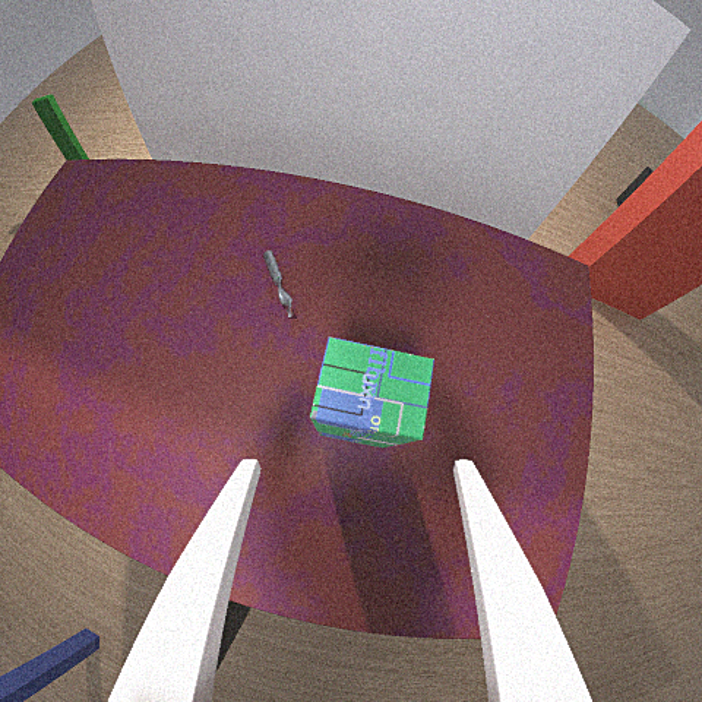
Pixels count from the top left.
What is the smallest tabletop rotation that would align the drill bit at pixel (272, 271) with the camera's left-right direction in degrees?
65
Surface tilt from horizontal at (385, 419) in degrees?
0
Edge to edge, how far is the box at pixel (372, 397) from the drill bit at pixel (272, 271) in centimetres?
8.4
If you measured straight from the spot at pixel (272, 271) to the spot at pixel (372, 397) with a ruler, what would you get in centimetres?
23.3
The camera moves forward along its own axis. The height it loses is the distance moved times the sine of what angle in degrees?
72
